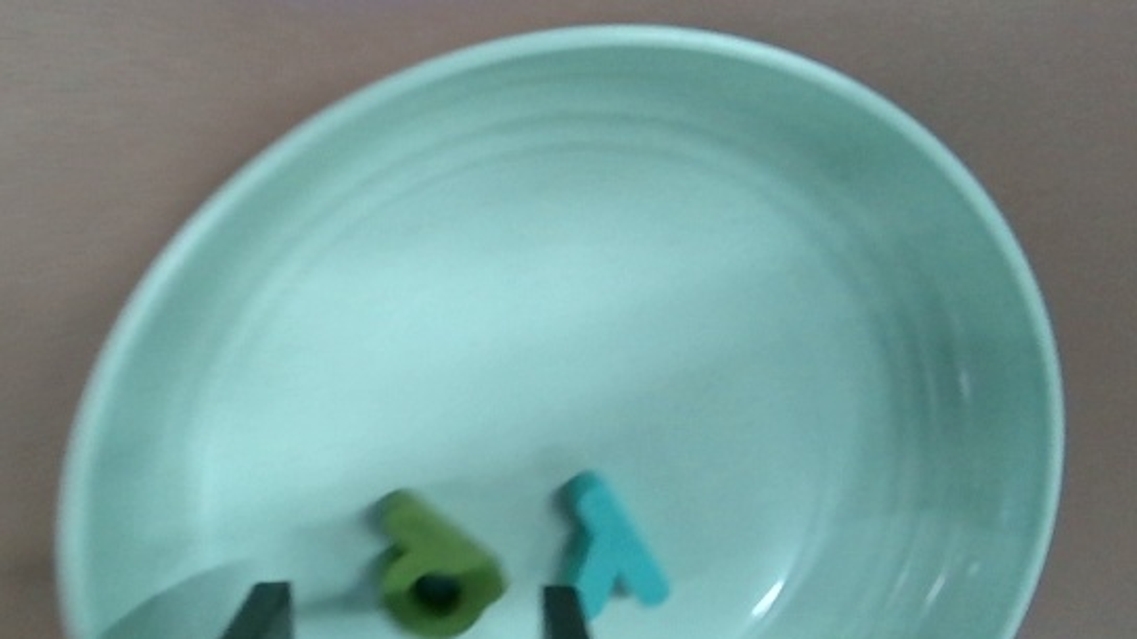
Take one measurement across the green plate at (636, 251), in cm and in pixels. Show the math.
Physical size ≈ 18.8 cm
Edges: (61, 487), (1058, 371)
Size in pixels = sqrt((1058 - 61)^2 + (487 - 371)^2) = 1004 px
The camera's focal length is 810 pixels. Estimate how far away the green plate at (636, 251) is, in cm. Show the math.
Depth = focal length * physical size / size in pixels = 810 * 18.8 / 1004 = 15.2 cm
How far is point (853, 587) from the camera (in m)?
0.189
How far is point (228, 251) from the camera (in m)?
0.138
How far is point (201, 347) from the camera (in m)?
0.148
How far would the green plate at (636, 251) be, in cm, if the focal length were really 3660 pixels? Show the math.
Depth = focal length * physical size / size in pixels = 3660 * 18.8 / 1004 = 68.5 cm
